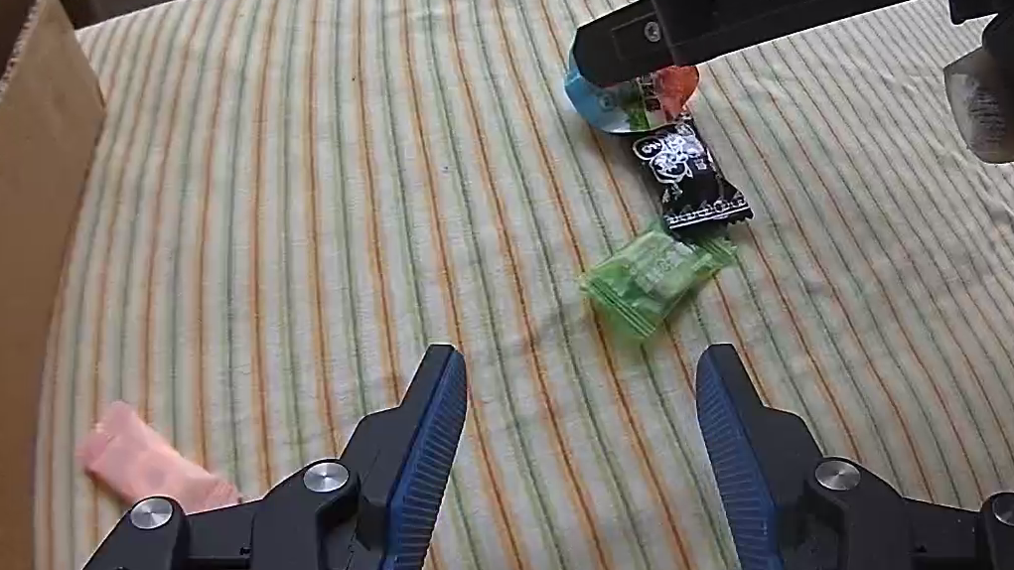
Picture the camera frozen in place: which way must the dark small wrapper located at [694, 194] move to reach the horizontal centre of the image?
left
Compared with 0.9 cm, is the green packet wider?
Yes
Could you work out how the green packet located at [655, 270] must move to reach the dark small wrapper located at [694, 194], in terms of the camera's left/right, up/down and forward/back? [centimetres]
1.4 to the right; 2.1 up; 1.5 forward
